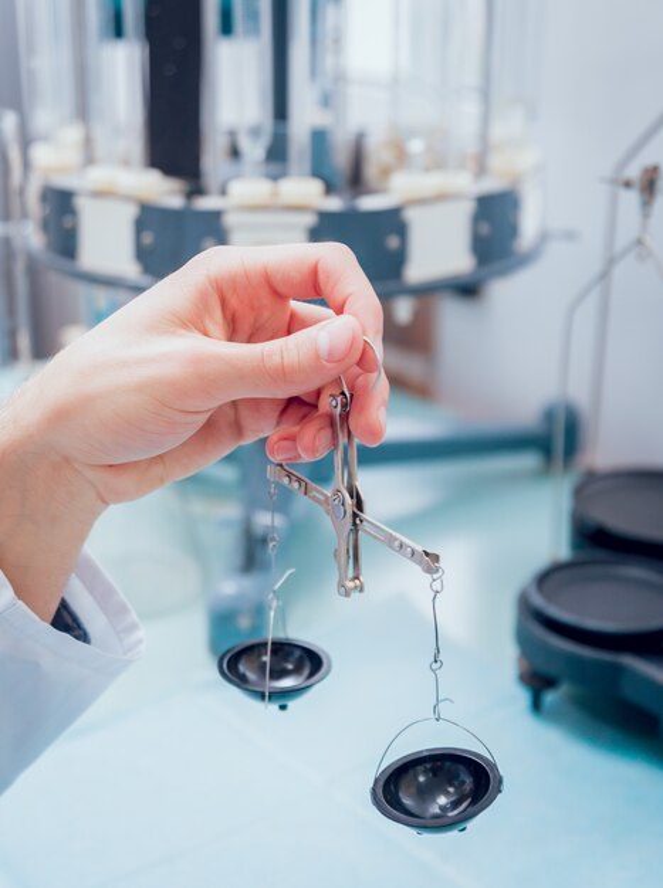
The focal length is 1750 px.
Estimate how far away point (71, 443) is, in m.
0.663
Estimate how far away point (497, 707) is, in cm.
93.3
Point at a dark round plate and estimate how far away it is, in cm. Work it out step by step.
Position in the image: (436, 789)
Edges: (371, 797), (501, 779)
Apparent size = sqrt((501 - 371)^2 + (797 - 779)^2) = 131 px
True size ≈ 4.9 cm
Depth = focal length * true size / apparent size = 1750 * 4.9 / 131 = 65.5 cm
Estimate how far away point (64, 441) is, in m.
0.663
